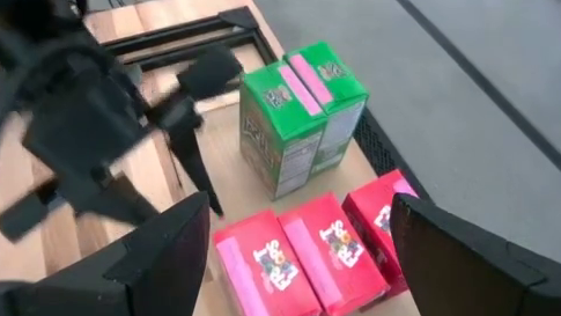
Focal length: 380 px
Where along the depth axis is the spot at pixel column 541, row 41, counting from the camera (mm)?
1996 millimeters
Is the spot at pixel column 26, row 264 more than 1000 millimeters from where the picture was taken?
No
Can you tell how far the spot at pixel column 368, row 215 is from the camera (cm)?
25.1 centimeters
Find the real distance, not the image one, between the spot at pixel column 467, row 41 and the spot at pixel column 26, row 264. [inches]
83.2 inches
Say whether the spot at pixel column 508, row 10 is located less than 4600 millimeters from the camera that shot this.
Yes
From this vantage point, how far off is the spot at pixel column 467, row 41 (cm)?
195.4 centimeters
